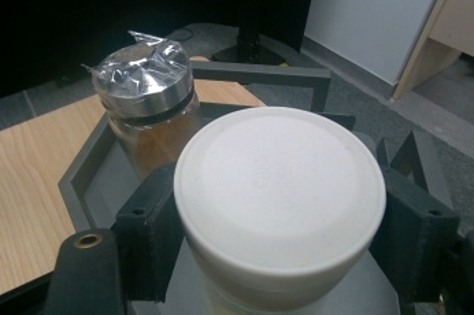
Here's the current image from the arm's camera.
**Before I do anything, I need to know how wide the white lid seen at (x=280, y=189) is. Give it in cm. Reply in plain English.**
I'd say 5.6cm.

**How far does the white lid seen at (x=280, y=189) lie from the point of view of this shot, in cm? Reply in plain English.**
Around 8.1cm.

